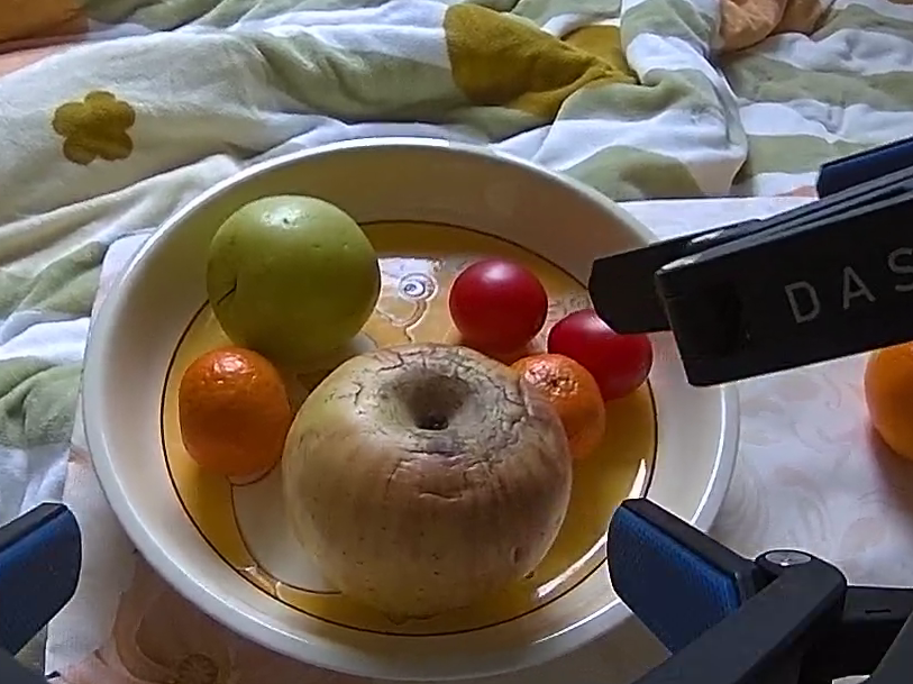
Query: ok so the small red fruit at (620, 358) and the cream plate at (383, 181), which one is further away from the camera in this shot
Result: The cream plate.
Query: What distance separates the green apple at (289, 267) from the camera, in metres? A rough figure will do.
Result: 0.24m.
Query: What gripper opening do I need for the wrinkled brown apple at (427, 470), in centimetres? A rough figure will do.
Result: 7cm.
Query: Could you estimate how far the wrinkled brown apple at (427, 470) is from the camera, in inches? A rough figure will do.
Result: 7in.
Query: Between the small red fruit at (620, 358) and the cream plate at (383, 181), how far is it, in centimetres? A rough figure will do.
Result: 11cm.
